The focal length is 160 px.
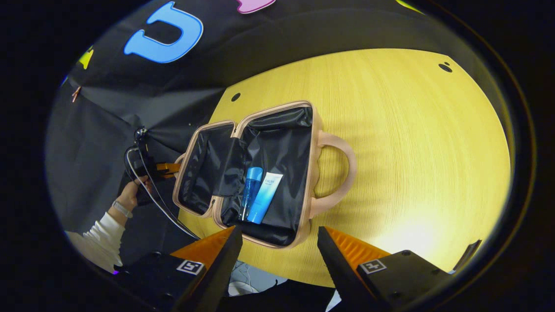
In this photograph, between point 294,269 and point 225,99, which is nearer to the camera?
point 294,269

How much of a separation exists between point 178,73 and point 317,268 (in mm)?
836

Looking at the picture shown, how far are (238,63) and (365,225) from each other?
0.673 meters

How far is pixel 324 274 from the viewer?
0.210m

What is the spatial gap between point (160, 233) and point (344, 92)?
1.279m

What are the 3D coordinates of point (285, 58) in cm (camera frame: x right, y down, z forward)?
(2.9, -40.3, 47.4)

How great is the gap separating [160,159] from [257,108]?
0.552 m

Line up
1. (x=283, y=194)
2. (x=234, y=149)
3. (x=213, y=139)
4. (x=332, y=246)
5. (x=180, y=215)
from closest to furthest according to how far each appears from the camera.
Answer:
(x=332, y=246) < (x=283, y=194) < (x=234, y=149) < (x=213, y=139) < (x=180, y=215)

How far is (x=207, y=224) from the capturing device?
0.436 m

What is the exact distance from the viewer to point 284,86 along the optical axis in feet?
1.573

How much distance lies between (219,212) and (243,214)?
63 millimetres

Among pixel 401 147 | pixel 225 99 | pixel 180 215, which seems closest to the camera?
pixel 401 147

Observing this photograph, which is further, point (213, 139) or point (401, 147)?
point (213, 139)

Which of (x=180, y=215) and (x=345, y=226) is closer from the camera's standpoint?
(x=345, y=226)

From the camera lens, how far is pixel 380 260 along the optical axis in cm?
6.0

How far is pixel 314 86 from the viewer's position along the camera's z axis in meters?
0.413

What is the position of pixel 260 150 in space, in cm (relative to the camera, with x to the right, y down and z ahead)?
(-4.6, -1.7, 42.6)

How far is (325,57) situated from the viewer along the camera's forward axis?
0.441 metres

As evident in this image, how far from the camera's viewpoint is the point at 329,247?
4.08 inches

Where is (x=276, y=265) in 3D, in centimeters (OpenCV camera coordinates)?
(-0.2, 27.2, 26.8)

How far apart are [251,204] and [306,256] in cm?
19.5

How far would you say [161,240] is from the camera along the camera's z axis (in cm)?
69.5

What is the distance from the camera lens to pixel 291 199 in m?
0.327
